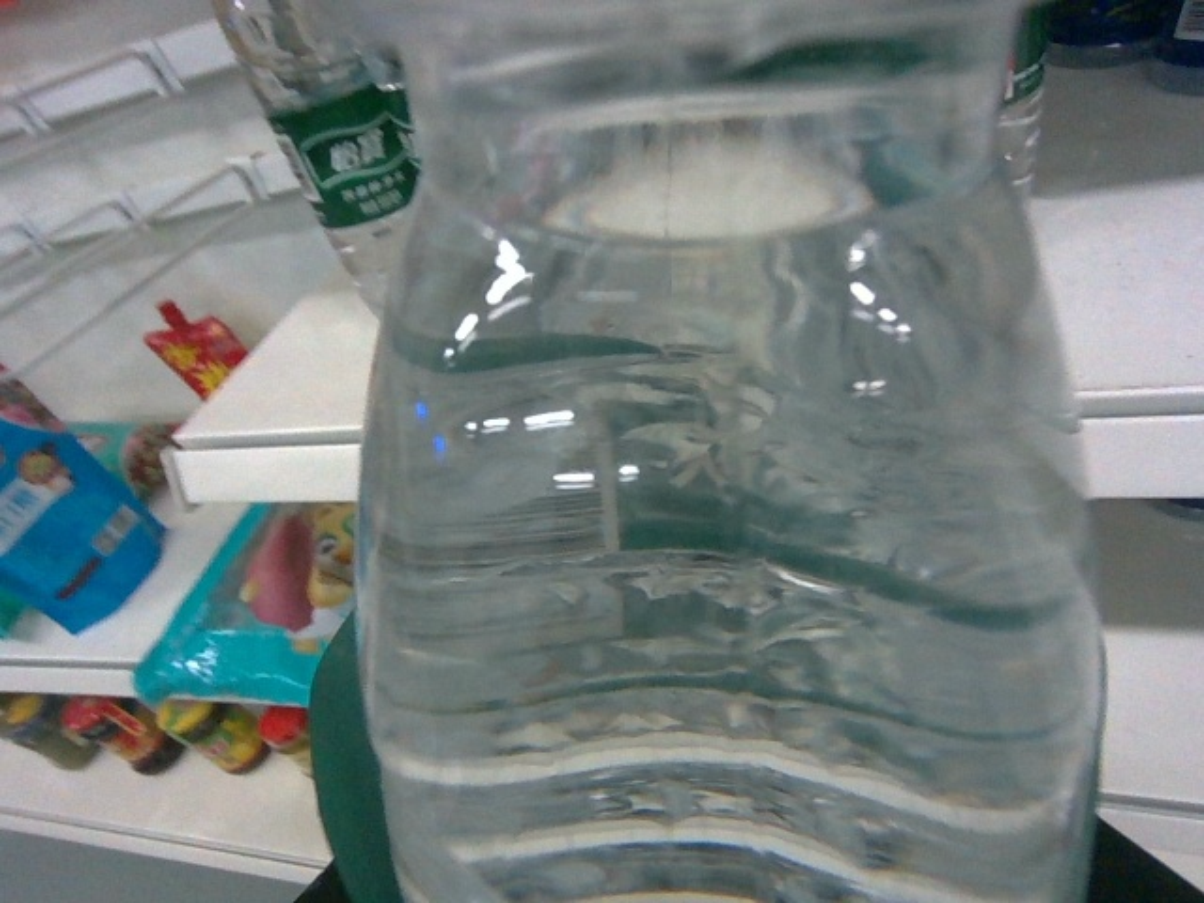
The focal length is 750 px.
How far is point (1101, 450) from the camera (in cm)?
24.2
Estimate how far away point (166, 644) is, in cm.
60.9
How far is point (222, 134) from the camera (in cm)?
63.4
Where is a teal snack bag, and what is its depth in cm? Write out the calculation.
Position in the image: (81, 540)
Opposite edges: (81, 446), (81, 629)
Size in the image = 629 - 446 = 183 px
True size ≈ 16.5 cm
Distance from the camera = focal length · true size / size in the image = 750 · 16.5 / 183 = 67.6 cm
